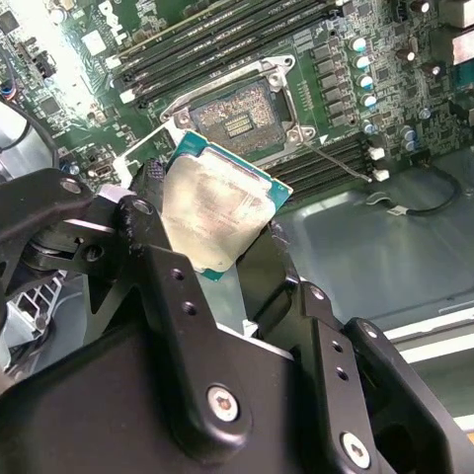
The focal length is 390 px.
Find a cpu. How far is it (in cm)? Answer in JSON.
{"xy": [218, 206], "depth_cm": 13.6}
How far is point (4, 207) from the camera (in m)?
0.09
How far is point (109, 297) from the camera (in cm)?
10.4
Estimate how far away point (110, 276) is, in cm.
11.4
